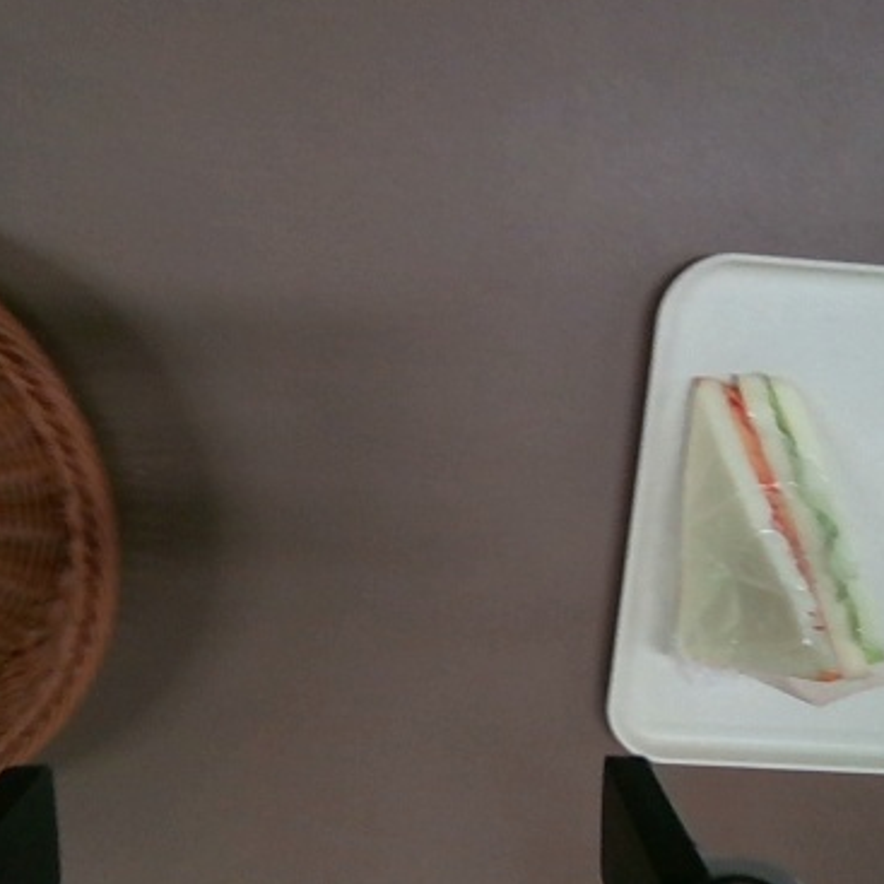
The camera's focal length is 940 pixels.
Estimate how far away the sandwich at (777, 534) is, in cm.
44.5
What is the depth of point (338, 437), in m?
0.458
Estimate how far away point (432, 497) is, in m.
0.467
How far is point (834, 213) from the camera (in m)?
0.434
